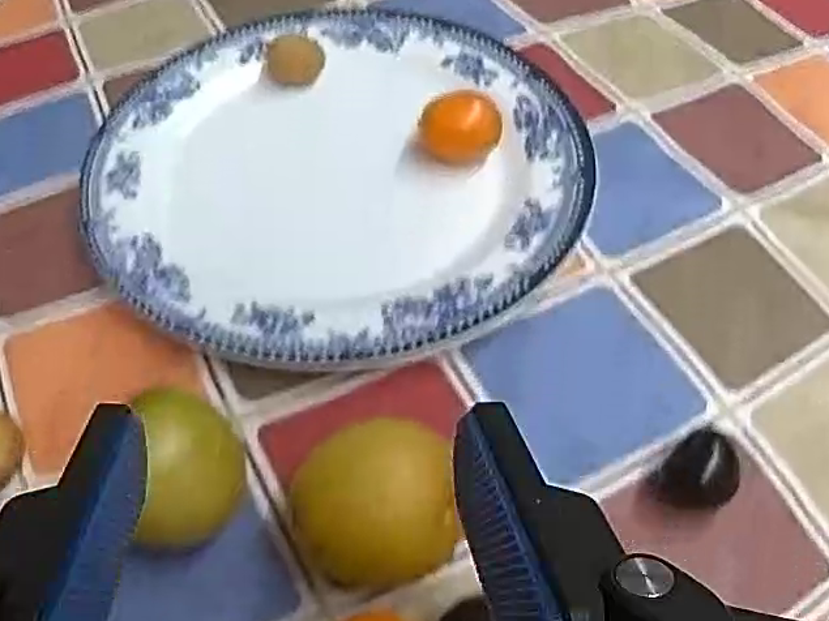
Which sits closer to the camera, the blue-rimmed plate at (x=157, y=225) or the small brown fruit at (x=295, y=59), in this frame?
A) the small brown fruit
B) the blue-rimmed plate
B) the blue-rimmed plate

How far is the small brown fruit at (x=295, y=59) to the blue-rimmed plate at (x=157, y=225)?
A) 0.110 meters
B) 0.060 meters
A) 0.110 meters

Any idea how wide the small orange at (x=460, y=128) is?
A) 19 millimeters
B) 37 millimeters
B) 37 millimeters

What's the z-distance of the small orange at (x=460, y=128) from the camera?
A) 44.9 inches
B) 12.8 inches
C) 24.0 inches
B) 12.8 inches

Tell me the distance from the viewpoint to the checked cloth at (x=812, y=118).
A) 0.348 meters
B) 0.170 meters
A) 0.348 meters

